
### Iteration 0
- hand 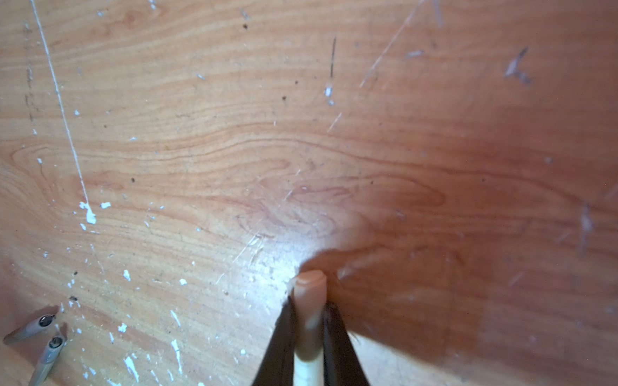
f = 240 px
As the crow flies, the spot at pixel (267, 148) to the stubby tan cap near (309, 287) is 5.3 centimetres.
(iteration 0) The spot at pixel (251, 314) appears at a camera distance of 11.8 centimetres.

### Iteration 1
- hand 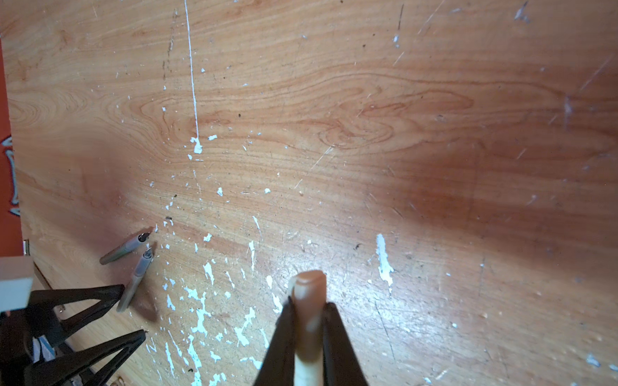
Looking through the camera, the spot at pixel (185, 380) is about 26.0 centimetres away.
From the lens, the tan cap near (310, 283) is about 9.0 centimetres away.
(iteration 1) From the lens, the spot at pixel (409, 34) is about 11.9 centimetres away.
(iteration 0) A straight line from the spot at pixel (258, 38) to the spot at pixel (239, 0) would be 1.5 centimetres long.
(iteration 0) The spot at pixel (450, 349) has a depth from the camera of 8.4 centimetres.
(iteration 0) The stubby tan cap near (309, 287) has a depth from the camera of 9.0 centimetres.
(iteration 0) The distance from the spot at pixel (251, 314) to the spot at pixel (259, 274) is 2.3 centimetres.
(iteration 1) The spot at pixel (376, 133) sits 13.3 centimetres from the camera.
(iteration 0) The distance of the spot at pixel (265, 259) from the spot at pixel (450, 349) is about 7.6 centimetres.
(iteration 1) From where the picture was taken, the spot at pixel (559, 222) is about 10.3 centimetres away.
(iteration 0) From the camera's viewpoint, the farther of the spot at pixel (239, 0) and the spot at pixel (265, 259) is the spot at pixel (265, 259).
